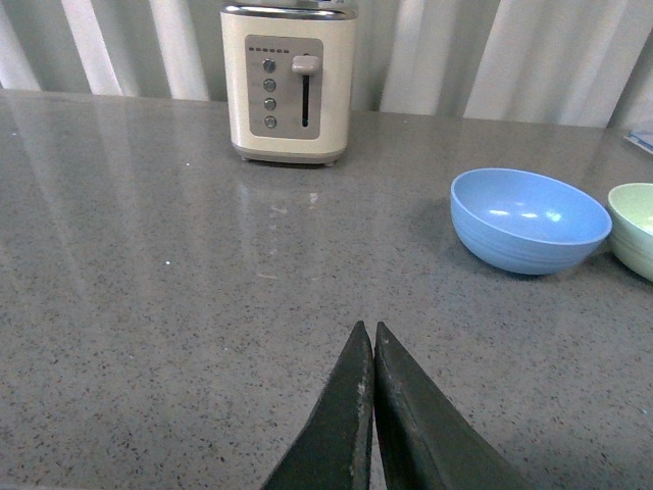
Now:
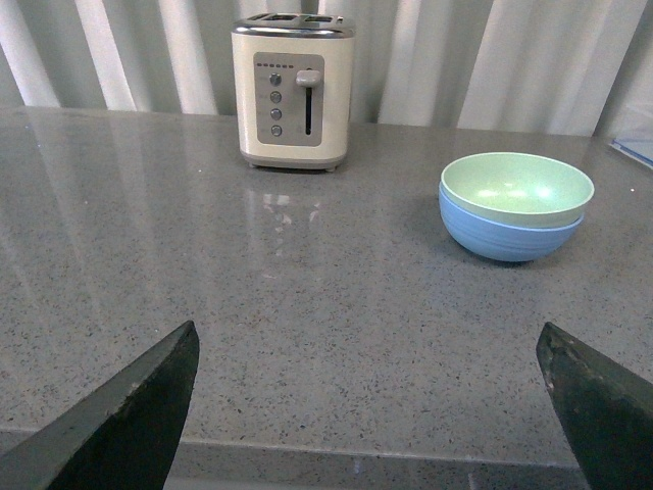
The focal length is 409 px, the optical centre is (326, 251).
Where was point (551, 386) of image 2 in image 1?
on the gripper
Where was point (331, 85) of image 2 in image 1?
[330, 72]
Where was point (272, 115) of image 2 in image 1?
[266, 105]
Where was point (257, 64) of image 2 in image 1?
[249, 48]
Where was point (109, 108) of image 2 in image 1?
[93, 92]
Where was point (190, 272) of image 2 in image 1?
[172, 284]
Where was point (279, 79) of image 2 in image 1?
[273, 65]
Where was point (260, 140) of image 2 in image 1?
[253, 132]
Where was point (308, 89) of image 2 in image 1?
[305, 77]
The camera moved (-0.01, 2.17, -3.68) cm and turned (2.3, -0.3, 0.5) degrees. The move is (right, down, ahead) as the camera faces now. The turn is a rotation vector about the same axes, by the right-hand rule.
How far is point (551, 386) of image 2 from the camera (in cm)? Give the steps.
Same point in image 1: it moves with the camera, so can't triangulate
Estimated depth ≈ 9.5 cm
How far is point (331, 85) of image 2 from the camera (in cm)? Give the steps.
Same point in image 1: (330, 72)
Lens distortion: small
Corrected for the turn = (330, 72) rotated by (-2.3, 0.3, -0.5) degrees = (331, 91)
Disparity in y = 91 − 85 = 6 px, too small to triangulate
Estimated depth ≈ 48.5 cm
